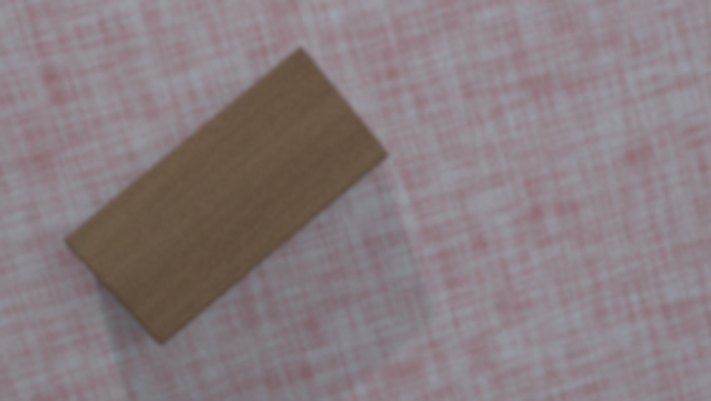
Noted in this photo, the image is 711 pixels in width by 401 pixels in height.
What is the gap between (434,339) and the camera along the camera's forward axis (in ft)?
0.955

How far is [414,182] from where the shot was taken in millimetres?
288

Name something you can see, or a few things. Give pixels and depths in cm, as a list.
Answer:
- block (228,197): 25.4 cm

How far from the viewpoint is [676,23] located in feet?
0.962

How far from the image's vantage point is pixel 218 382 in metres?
0.285

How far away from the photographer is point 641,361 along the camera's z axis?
11.73 inches

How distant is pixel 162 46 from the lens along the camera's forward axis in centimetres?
27.9

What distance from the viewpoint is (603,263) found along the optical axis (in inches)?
11.61

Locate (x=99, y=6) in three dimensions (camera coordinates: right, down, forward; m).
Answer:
(-0.067, -0.051, 0.277)

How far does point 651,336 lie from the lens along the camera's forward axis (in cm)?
29.8
